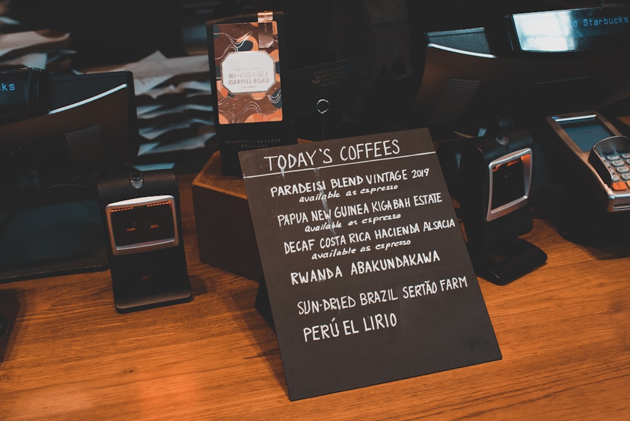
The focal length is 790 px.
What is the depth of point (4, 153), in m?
0.975
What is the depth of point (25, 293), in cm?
95.3
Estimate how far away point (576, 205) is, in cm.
104.0
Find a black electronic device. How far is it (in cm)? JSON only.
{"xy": [498, 204], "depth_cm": 93.7}
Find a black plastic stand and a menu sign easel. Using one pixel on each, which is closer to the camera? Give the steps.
Black plastic stand: pixel (507, 260), depth ≈ 97.3 cm
Menu sign easel: pixel (364, 263), depth ≈ 85.4 cm
Depths: 85.4 < 97.3
Answer: menu sign easel
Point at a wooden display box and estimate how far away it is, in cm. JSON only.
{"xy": [225, 222], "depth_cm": 96.0}
